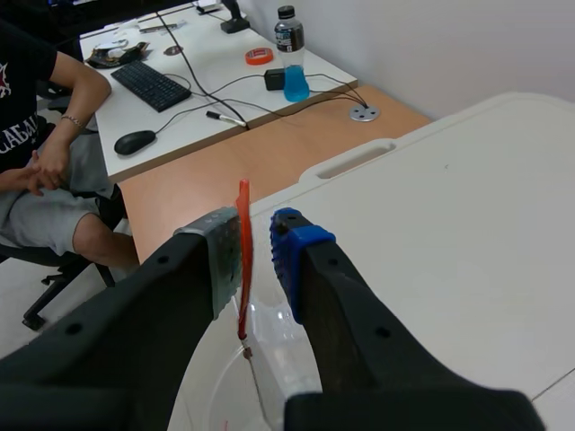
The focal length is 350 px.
estimated depth of the point at (x=524, y=48) = 56 centimetres
distance camera to the point at (x=546, y=27) = 52 centimetres
the point at (x=166, y=94) → the point at (x=6, y=296) length = 118 centimetres
distance the point at (x=524, y=48) to the point at (x=516, y=180) = 35 centimetres
the point at (x=252, y=106) z distance from camera = 94 centimetres
the point at (x=461, y=204) distance from lens = 35 centimetres
depth at the point at (x=516, y=180) = 36 centimetres
nearer item, the point at (x=166, y=94) vs the point at (x=6, y=296) = the point at (x=166, y=94)
